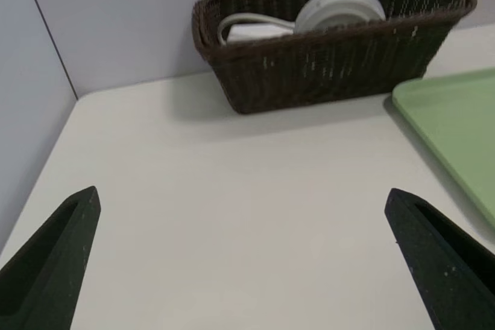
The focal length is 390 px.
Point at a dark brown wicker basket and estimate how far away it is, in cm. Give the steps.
Pixel: (339, 63)
Endpoints: (198, 51), (436, 51)
Size in pixels = 436 - 198 = 238 px
Real size ≈ 26.3 cm
Distance = focal length * real size / size in pixels = 390 * 26.3 / 238 = 43.1 cm
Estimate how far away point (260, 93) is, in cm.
46.5
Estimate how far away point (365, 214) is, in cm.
33.5
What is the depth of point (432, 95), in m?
0.45
